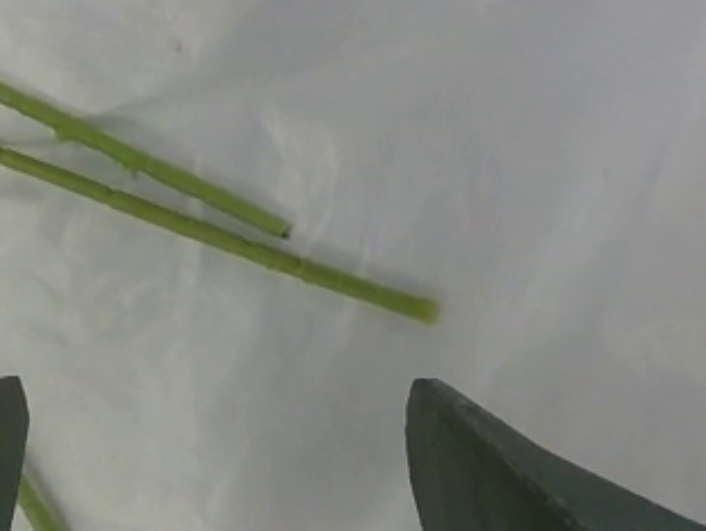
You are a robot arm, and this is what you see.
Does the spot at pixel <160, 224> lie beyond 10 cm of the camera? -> yes
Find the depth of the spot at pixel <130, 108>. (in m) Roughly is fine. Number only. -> 0.23
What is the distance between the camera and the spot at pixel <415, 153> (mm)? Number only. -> 236
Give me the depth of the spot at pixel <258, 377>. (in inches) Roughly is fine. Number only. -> 9
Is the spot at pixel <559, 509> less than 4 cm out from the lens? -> no
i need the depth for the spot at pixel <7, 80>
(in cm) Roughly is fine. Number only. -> 23
